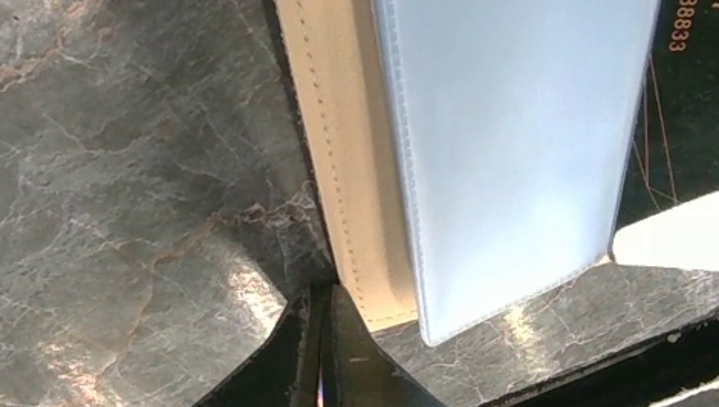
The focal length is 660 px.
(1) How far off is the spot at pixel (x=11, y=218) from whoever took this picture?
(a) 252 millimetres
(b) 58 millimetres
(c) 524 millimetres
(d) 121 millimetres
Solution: (d) 121 millimetres
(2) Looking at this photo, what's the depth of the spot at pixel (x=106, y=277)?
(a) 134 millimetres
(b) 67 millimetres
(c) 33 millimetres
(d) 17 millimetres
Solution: (a) 134 millimetres
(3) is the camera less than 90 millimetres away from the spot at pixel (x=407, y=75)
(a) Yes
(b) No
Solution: (b) No
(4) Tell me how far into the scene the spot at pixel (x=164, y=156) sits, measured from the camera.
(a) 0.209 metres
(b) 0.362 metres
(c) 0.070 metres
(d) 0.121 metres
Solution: (d) 0.121 metres
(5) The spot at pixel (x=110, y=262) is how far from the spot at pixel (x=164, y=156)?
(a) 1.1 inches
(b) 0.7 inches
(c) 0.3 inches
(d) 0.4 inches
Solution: (a) 1.1 inches
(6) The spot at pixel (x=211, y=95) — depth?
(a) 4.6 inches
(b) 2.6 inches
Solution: (a) 4.6 inches
